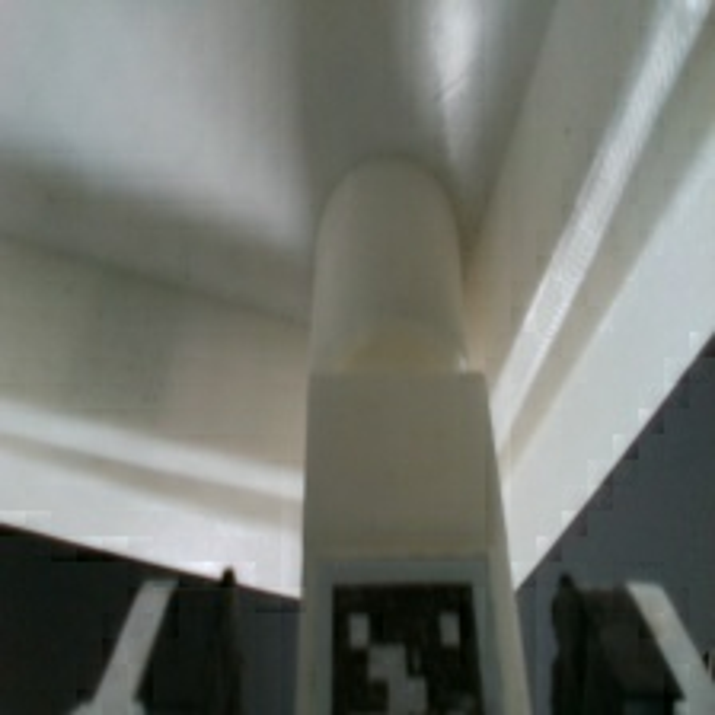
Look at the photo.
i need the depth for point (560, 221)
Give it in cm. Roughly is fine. about 8 centimetres
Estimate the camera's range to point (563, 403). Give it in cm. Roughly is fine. about 10 centimetres
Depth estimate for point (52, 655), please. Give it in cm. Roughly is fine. about 23 centimetres
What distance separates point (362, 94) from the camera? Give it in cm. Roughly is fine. about 10 centimetres
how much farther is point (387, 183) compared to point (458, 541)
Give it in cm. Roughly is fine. about 3 centimetres
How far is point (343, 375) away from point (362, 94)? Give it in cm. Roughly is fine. about 3 centimetres
